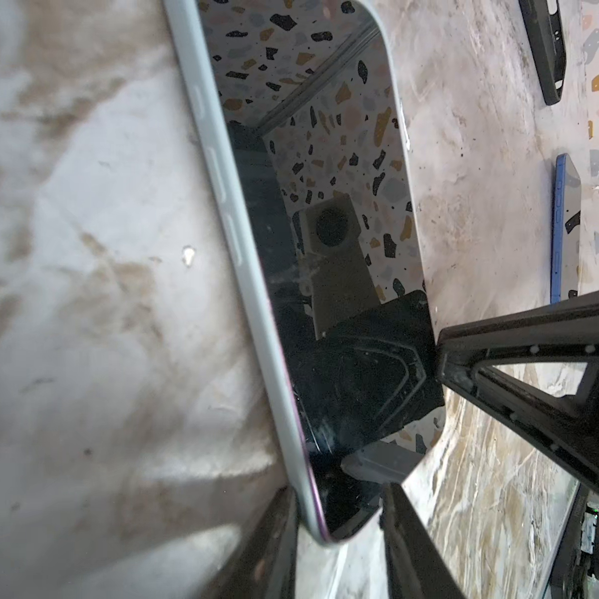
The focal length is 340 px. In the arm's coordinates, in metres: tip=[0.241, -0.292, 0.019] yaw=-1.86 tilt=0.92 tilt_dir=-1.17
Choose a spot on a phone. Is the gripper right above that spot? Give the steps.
Phone: pixel (287, 71)
Going straight down, the gripper lands at: (322, 503)
Error right in the image ≈ -0.016 m
Error up in the image ≈ 0.111 m
Image right, in the arm's axes = (cos(yaw), sin(yaw)) = (cos(-1.86), sin(-1.86)) = (-0.285, -0.958)
Image up, in the arm's axes = (-sin(yaw), cos(yaw)) = (0.958, -0.285)
Move = error right × image right + error up × image up = -0.016 × (-0.285, -0.958) + 0.111 × (0.958, -0.285) = (0.111, -0.016) m
Target = tip + move = (0.241, -0.292) + (0.111, -0.016) = (0.352, -0.308) m
Length of the move = √(0.111² + (-0.016)²) = 0.112 m
Lined up (within 0.02 m)? 0.112 ≥ 0.02, so no
